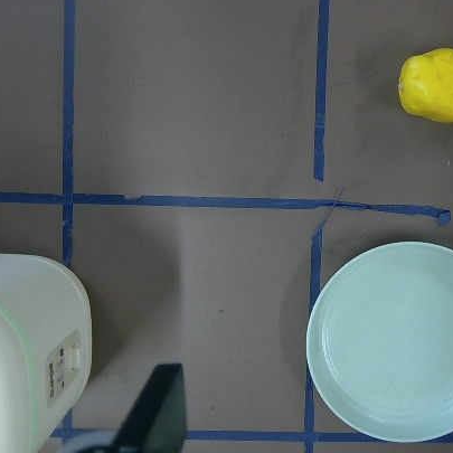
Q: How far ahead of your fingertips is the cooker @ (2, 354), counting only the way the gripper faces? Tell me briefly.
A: 181 mm along the approach axis.
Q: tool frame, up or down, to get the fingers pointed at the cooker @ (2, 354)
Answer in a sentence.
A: The gripper should go down.
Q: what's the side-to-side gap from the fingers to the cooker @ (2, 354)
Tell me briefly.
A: 212 mm to the left, approximately.
